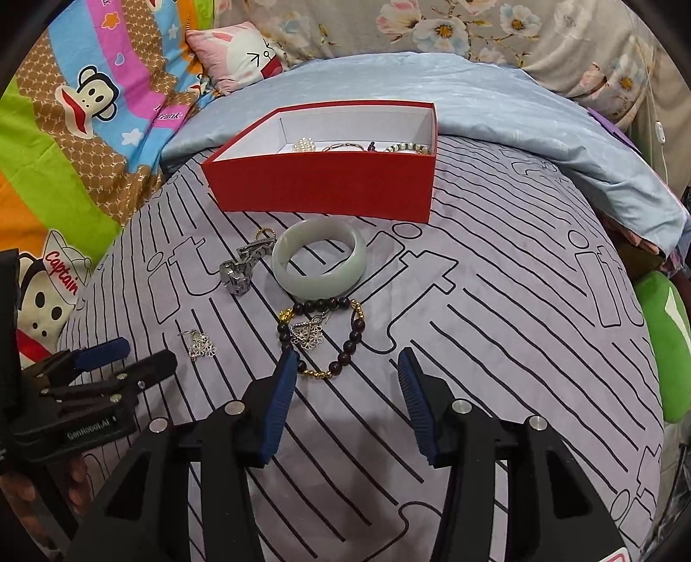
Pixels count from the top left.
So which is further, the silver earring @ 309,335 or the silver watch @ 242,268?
the silver watch
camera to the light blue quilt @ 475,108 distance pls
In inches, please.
13.9 inches
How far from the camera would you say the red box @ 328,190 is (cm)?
22.1 centimetres
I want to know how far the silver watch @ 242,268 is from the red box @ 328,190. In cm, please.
9.8 centimetres
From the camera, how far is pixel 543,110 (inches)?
15.7 inches
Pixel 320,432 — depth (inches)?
5.4 inches
